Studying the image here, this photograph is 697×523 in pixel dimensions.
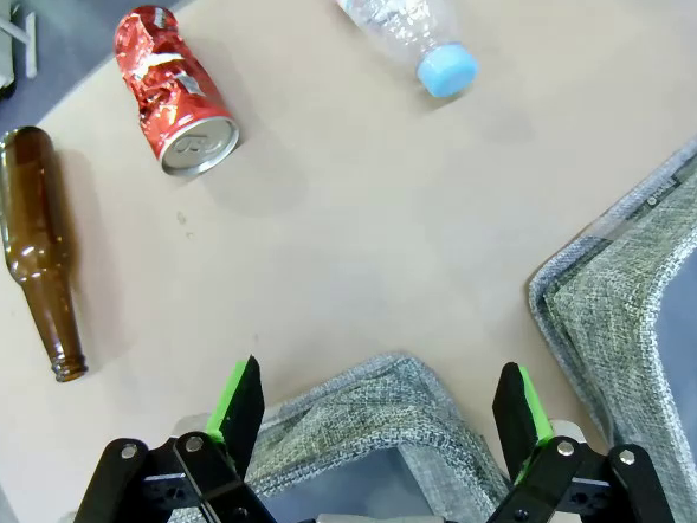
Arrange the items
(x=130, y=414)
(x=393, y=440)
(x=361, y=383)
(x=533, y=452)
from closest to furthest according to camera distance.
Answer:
1. (x=533, y=452)
2. (x=393, y=440)
3. (x=361, y=383)
4. (x=130, y=414)

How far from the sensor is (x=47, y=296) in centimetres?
24.8

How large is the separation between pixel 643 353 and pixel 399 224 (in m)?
0.155

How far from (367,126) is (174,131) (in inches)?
4.52

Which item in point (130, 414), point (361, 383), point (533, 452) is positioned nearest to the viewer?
point (533, 452)

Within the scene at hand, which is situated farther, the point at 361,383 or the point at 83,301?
the point at 83,301

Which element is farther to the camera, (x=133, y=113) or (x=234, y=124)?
(x=133, y=113)

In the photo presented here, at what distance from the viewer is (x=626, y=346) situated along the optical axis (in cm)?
12.6

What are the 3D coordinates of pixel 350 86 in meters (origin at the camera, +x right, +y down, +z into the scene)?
(0.001, -0.111, 0.259)

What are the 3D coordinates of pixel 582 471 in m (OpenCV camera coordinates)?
(0.058, 0.052, 0.087)

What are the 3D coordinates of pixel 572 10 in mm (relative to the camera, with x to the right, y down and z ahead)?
(160, -181, 241)

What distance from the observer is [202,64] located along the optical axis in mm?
279

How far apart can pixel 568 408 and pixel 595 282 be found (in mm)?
101

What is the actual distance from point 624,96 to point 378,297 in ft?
0.700

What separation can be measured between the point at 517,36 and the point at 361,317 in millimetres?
212

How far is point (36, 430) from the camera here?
27.1cm

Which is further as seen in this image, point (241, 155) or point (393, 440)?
point (241, 155)

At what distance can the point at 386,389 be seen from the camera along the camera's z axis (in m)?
0.196

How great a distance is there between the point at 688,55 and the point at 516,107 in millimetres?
167

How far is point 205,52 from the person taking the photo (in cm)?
28.0

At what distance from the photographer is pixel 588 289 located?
15.9 cm

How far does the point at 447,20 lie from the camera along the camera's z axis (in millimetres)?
253

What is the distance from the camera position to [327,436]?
15.1 cm
